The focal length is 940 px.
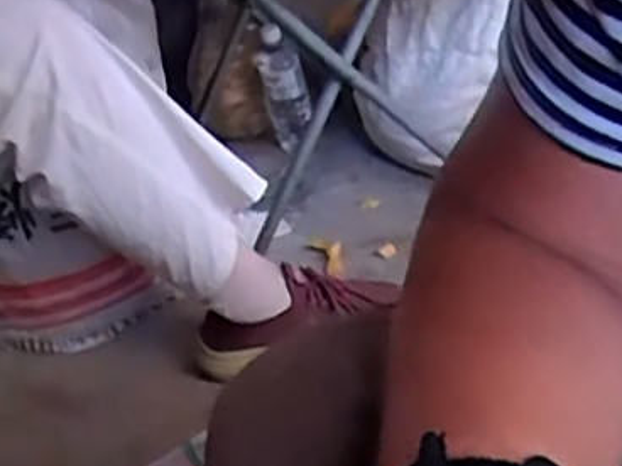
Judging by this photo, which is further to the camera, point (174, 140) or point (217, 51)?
point (217, 51)

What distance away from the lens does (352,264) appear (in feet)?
3.954

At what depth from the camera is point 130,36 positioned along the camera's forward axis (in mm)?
1027

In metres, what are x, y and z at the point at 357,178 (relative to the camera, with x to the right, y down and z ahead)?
(0.069, -0.082, 1.405)

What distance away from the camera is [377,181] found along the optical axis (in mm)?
1414

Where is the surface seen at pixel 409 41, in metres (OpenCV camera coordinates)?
(0.136, -0.264, 1.290)

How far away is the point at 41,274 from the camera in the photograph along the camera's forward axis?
3.348ft

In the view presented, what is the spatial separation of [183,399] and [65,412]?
0.127 m

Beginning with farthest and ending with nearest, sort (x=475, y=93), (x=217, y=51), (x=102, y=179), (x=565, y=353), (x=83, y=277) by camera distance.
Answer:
1. (x=217, y=51)
2. (x=475, y=93)
3. (x=83, y=277)
4. (x=102, y=179)
5. (x=565, y=353)

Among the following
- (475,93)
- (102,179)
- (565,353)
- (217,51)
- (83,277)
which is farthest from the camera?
(217,51)

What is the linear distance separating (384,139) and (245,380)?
3.161 ft

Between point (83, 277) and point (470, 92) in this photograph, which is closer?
point (83, 277)

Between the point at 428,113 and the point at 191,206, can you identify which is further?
the point at 428,113

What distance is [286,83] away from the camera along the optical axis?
1415mm

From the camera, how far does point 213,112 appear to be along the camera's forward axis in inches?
56.28

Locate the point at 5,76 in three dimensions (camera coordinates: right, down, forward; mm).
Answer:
(-263, -135, 811)

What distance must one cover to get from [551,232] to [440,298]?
4.6cm

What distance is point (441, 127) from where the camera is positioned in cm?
127.2

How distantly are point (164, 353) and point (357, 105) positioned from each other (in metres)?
0.488

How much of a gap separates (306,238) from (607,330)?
95.2cm

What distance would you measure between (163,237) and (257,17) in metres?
0.609

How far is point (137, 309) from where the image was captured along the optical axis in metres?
1.098

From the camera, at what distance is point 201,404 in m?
1.042
